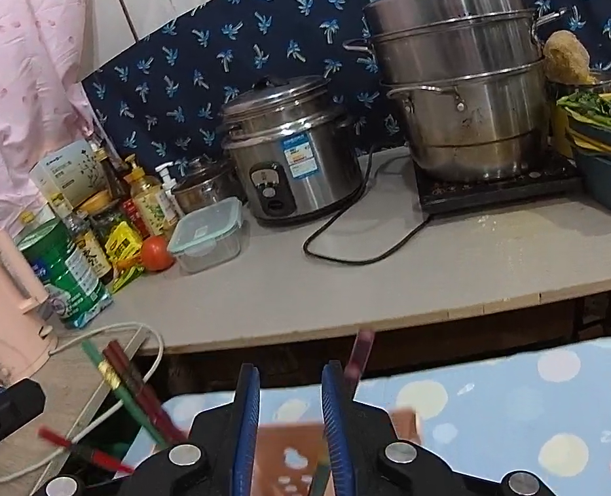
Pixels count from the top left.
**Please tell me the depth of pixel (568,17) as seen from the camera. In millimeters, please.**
About 647 mm

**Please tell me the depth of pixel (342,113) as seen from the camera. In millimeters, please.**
About 750 mm

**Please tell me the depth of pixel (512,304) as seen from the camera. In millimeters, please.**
About 428 mm

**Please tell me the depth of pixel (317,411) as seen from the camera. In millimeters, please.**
About 422 mm

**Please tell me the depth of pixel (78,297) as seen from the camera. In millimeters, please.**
About 708 mm

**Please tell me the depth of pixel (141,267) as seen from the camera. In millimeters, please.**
About 832 mm

